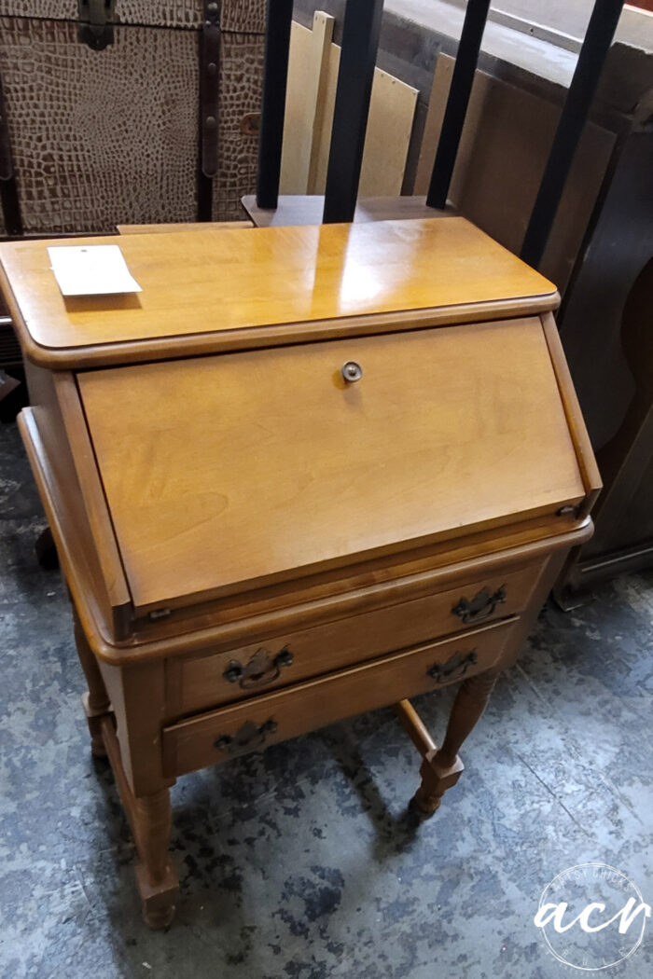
Give an estimate of the distance between the white price tag at <91, 270> and the desk side panel at <70, 510>. 0.31 m
Give an estimate of the distance between the spot at pixel <6, 834> and the turned wooden leg at <146, 838>. 0.40 m
Give an estimate of the distance between the spot at pixel <63, 372> and the drop-front lid at <323, 451>. 0.33 m
Give an estimate of the distance between the spot at pixel <383, 530> and the spot at pixel <593, 218>. 0.76 m
Give me the range from the camera to the desk side panel at <70, 510>. 1.31 m
Now determine: the drop-front lid at <323, 451> or the turned wooden leg at <146, 838>, which is farther from the camera? the turned wooden leg
The spot at pixel <593, 218> and the white price tag: which is further from the camera? the spot at pixel <593, 218>
